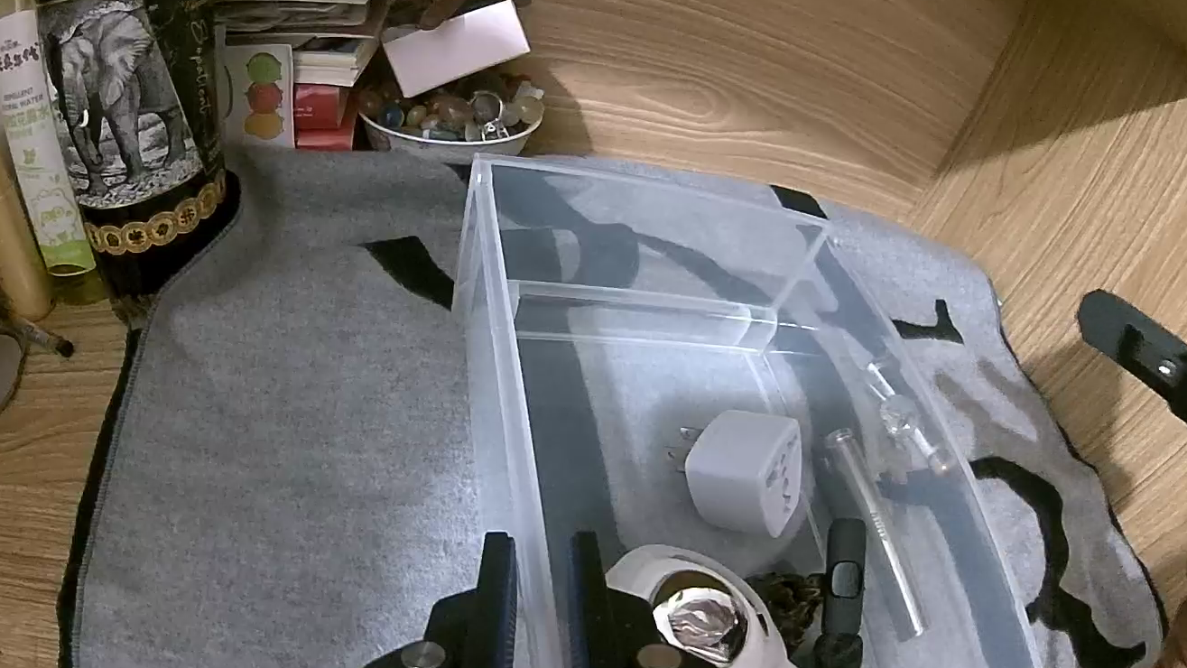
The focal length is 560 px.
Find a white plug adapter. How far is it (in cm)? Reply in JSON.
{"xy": [747, 471], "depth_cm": 16.7}
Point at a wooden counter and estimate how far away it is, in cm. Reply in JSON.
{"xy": [726, 63], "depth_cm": 33.4}
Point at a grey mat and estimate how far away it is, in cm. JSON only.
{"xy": [273, 459], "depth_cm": 17.8}
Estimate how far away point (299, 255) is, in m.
0.23
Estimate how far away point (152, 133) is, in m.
0.14
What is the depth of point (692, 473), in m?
0.18
